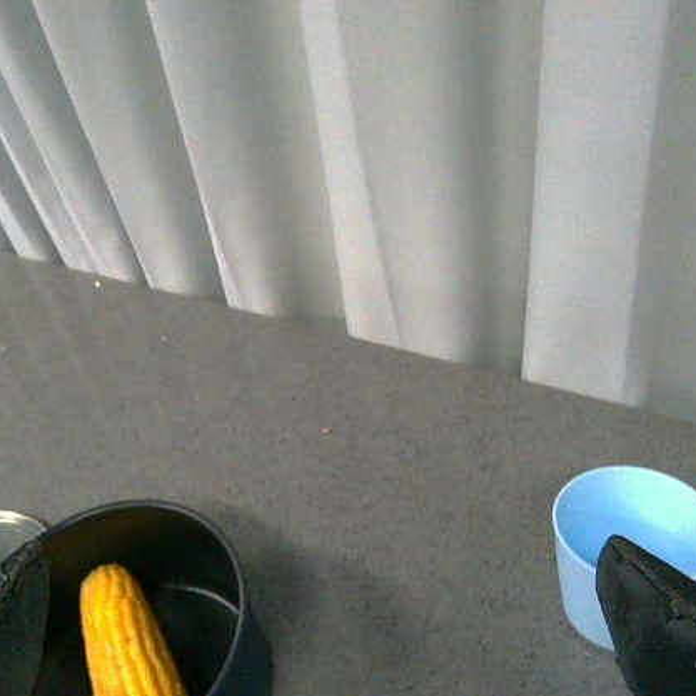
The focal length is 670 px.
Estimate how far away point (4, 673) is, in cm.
8.4
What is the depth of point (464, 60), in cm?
43.2
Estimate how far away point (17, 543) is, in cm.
53.9
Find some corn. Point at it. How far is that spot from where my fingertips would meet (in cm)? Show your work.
Where the fingertips would meet: pixel (317, 557), depth ≈ 10.0 cm
Corn: pixel (137, 688), depth ≈ 35.2 cm
Ahead = object depth - fingertip depth = 35.2 - 10.0 = 25.2 cm
Right of the fingertips ≈ -7.6 cm
Down from the fingertips ≈ 12.7 cm
Total distance = sqrt(ahead^2 + right^2 + down^2) = sqrt(25.2^2 + (-7.6)^2 + 12.7^2) = 29.2 cm
